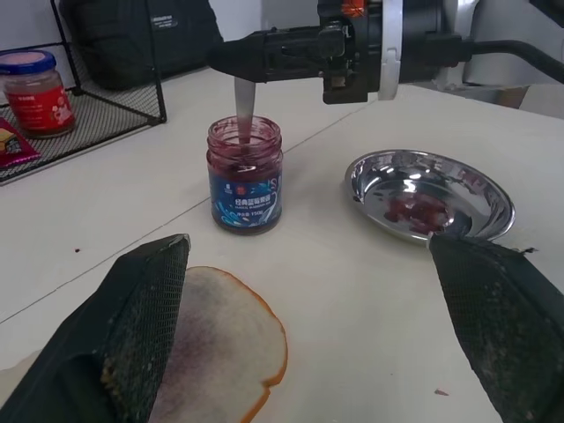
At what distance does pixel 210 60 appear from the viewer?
0.734 ft

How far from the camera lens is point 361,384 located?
187 millimetres

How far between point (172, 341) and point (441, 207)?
288 mm

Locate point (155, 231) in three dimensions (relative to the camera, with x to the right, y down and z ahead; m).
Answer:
(-0.100, 0.014, 0.277)

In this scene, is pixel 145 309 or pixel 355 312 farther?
pixel 355 312

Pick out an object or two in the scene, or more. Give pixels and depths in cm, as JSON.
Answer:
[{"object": "spoon", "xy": [244, 103], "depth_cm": 24.7}, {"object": "round steel dish", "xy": [481, 180], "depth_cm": 31.2}, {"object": "open jam jar", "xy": [246, 176], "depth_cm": 24.2}, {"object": "bread slice", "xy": [221, 335], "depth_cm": 19.1}]

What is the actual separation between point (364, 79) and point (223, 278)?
15.0cm

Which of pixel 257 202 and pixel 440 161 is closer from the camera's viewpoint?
pixel 257 202

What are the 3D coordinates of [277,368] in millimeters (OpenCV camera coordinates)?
(-2, 82, 183)

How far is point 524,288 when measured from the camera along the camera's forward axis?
0.064 meters

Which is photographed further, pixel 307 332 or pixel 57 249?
pixel 57 249

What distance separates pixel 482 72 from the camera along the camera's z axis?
0.618 ft

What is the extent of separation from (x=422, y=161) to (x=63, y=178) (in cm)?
34.8

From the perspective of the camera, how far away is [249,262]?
25.5 cm

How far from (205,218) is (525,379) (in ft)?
0.839

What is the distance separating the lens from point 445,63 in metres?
0.190

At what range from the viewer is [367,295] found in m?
0.235

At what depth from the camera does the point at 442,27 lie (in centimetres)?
18.3
